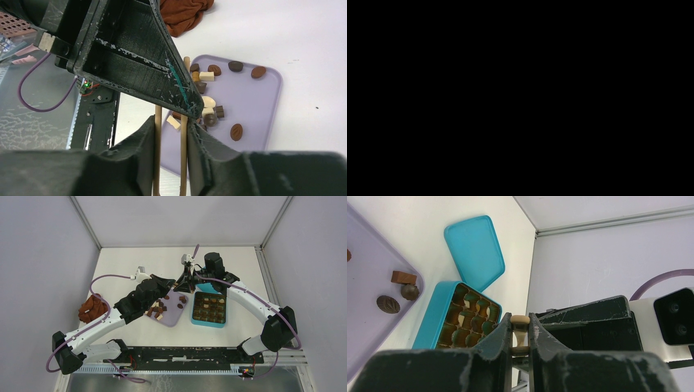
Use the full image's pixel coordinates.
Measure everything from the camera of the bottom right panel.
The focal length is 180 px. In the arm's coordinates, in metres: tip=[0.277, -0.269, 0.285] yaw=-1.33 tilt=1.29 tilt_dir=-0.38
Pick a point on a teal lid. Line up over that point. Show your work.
Teal lid: at (474, 249)
Spot straight below the gripper: (364, 309)
Error right in the picture ~ 0.234 m
Error up in the picture ~ 0.149 m
Picture right, in the arm's axes = (cos(yaw), sin(yaw)) = (cos(-1.33), sin(-1.33)) = (0.238, -0.971)
Picture up, in the arm's axes = (-sin(yaw), cos(yaw)) = (0.971, 0.238)
Move = error right * picture right + error up * picture up = 0.234 * (0.238, -0.971) + 0.149 * (0.971, 0.238) = (0.200, -0.192) m
Target = tip + move = (0.277, -0.269) + (0.200, -0.192) = (0.477, -0.461) m
Distance to move = sqrt(0.200**2 + (-0.192)**2) = 0.277 m
Lined up to begin with (within 0.02 m)? 0.277 >= 0.02, so no
